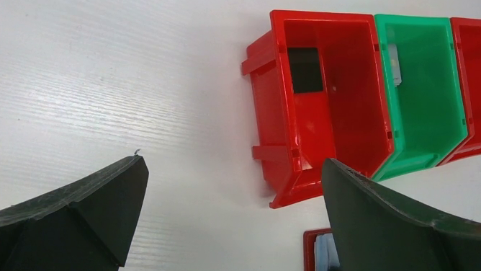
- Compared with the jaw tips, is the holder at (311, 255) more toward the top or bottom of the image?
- Bottom.
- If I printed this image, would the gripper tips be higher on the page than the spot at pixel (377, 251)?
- Yes.
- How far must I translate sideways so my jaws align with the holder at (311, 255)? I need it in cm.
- Right by 8.1 centimetres.
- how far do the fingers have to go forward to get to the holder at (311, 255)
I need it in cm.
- Approximately 2.9 centimetres.
